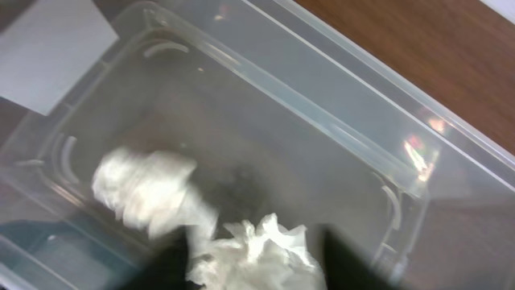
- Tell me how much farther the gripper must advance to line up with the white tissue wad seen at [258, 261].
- 5.3 centimeters more.
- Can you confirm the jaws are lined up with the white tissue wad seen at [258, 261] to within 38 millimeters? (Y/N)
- N
